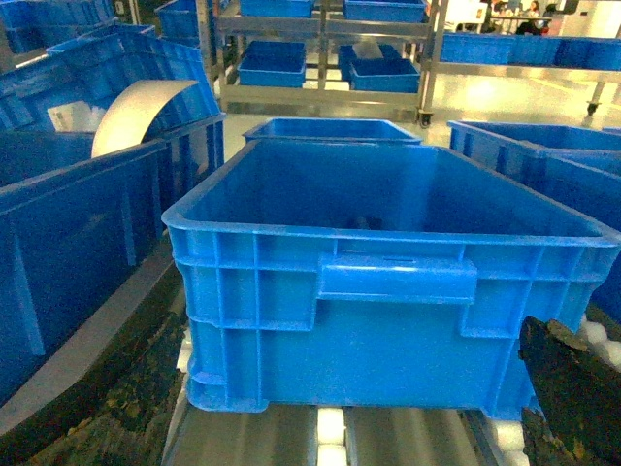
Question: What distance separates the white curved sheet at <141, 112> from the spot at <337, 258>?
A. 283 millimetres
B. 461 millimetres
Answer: B. 461 millimetres

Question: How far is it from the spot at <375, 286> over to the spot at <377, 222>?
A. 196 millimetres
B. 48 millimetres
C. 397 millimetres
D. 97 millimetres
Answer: C. 397 millimetres

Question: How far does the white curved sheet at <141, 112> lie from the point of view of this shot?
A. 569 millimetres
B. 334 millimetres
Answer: A. 569 millimetres

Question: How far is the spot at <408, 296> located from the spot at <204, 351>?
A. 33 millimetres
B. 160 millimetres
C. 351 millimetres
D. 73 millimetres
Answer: B. 160 millimetres

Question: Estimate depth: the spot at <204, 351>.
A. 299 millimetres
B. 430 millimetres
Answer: A. 299 millimetres

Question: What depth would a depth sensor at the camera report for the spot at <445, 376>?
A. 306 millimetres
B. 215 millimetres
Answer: A. 306 millimetres

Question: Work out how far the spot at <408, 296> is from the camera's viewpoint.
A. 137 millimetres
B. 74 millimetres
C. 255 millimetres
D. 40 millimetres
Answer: C. 255 millimetres

